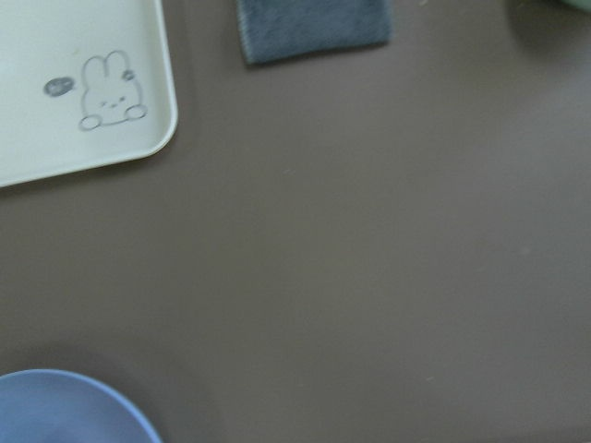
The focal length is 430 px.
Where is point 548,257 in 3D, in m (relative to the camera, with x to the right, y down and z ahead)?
(0.198, 0.029, 0.336)

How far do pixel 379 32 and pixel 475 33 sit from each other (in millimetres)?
79

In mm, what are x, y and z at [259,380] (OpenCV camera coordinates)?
(-30, 132, 351)

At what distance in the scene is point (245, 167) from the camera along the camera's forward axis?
14.18 inches

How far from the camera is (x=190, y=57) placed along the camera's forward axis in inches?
14.47

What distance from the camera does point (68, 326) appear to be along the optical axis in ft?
1.207

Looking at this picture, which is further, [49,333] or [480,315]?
[49,333]

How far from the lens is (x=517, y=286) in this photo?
0.337 meters

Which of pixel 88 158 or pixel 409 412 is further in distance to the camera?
pixel 88 158

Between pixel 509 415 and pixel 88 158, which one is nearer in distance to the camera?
pixel 509 415

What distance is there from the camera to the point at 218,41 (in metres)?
0.366

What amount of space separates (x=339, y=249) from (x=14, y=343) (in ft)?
0.967

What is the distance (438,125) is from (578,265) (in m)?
0.155

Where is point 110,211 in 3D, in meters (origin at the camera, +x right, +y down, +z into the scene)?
(-0.161, -0.007, 0.369)

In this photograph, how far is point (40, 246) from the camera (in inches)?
14.68

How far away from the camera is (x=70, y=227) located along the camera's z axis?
0.371m

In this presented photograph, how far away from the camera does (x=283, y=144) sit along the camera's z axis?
0.358m

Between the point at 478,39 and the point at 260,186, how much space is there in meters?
0.215

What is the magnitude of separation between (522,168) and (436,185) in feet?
0.225

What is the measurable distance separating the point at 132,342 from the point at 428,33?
0.358m

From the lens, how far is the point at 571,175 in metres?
0.337
